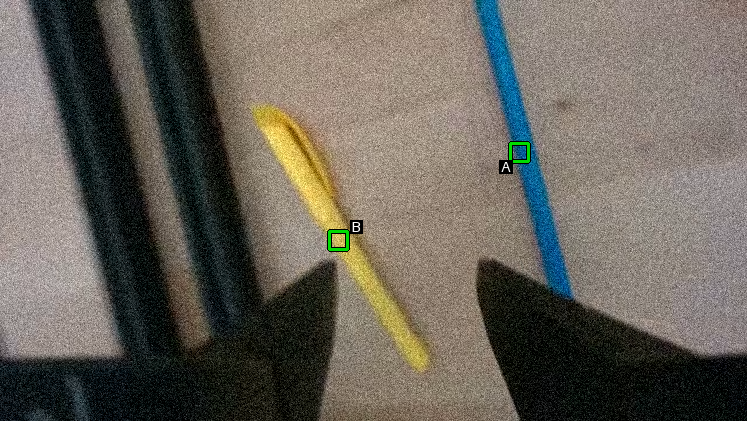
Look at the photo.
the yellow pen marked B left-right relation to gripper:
Left
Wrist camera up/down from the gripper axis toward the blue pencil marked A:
Up
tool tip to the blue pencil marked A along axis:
1.9 inches
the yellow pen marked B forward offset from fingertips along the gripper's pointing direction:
2.0 inches
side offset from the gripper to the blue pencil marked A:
Right 1.8 inches
